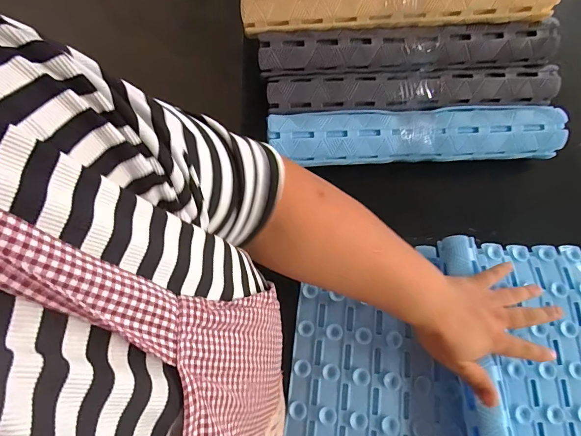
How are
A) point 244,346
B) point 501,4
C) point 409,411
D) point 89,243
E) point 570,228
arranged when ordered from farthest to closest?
point 570,228 > point 501,4 > point 409,411 > point 244,346 > point 89,243

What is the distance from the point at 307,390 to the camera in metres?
0.447

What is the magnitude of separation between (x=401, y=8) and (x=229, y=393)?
1.598ft

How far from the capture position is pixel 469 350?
0.375 m

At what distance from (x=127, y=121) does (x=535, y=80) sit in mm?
541

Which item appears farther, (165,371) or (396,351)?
(396,351)

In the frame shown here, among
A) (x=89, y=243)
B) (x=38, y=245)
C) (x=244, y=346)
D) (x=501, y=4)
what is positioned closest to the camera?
(x=38, y=245)

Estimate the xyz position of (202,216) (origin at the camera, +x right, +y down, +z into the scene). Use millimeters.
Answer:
(-57, -1, 241)

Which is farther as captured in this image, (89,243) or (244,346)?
(244,346)

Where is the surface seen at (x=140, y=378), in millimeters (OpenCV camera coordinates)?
(-66, 70, 163)

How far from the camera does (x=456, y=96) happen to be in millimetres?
515

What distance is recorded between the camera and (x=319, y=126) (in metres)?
0.495

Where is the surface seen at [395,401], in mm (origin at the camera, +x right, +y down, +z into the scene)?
(121, 212, 431)

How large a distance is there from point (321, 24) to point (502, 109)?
27.8 centimetres

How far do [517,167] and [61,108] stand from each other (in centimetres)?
58.7

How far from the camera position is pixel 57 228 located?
0.150 m

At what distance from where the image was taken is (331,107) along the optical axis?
51.7 centimetres

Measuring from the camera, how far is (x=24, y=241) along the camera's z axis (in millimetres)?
135

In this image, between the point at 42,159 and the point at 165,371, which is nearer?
the point at 42,159

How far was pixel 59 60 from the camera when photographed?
172 millimetres

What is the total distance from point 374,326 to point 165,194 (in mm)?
335

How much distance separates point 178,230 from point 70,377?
0.087 m

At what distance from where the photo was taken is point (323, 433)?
0.428m
